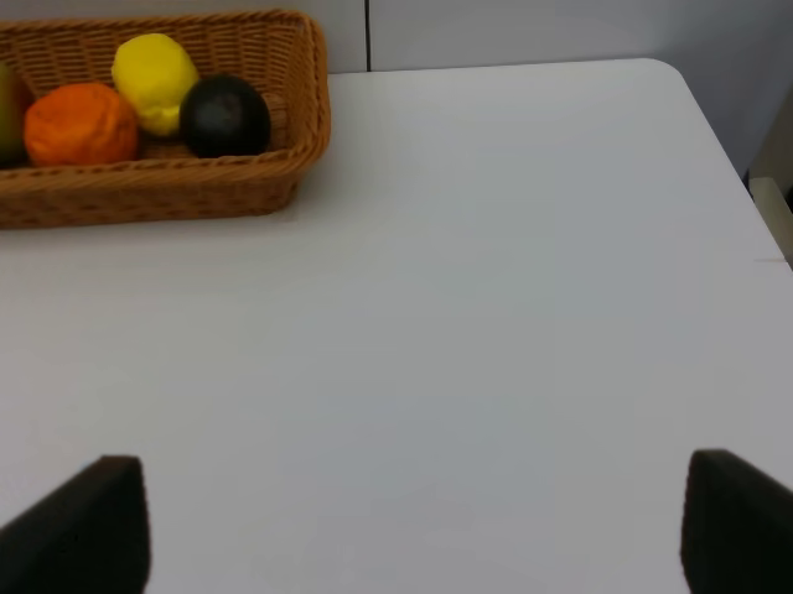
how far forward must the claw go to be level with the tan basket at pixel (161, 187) About 37.2 centimetres, forward only.
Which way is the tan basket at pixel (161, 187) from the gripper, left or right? Left, I think.
